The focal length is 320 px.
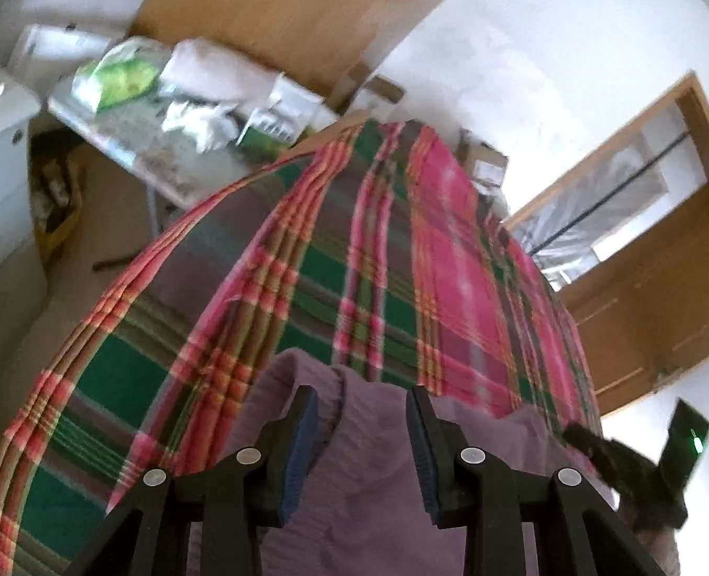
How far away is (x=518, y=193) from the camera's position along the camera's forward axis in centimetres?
138.3

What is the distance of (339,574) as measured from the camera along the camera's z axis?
0.101 meters

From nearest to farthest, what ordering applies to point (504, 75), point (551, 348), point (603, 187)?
point (551, 348) → point (504, 75) → point (603, 187)

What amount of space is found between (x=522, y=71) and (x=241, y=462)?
5.062 feet

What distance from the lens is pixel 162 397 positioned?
0.412 ft

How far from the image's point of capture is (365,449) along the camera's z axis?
0.144 m

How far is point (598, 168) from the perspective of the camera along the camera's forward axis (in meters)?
1.374

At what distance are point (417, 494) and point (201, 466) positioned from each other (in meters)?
0.112

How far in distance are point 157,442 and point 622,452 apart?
415mm

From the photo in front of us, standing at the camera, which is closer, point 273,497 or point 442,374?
point 273,497

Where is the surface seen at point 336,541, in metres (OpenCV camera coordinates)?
(-0.010, 0.114, 0.112)

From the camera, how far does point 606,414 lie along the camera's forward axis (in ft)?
3.643

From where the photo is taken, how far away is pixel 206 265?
0.577 feet

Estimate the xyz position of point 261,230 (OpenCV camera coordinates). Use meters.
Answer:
(-0.065, -0.040, 0.216)

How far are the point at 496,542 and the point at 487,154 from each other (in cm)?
143.7

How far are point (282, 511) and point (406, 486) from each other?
0.112 meters

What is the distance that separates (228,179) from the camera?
41.3 cm

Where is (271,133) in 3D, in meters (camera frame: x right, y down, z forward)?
(-0.131, -0.244, 0.457)

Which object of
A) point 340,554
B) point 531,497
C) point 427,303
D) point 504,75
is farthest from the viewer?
point 504,75

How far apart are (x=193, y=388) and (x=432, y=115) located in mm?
1453

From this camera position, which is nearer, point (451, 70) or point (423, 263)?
point (423, 263)

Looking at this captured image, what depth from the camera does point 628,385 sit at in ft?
3.560

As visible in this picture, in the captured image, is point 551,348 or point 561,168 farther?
point 561,168
